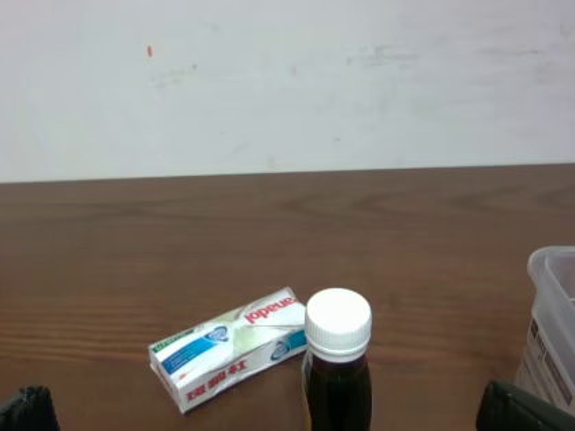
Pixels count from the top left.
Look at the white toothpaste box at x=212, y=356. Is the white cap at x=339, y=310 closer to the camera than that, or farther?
closer

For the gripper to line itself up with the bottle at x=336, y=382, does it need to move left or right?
right

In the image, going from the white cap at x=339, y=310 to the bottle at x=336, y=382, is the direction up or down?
down

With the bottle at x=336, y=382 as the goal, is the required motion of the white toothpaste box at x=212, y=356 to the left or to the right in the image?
right

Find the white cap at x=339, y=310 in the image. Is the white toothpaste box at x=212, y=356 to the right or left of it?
left

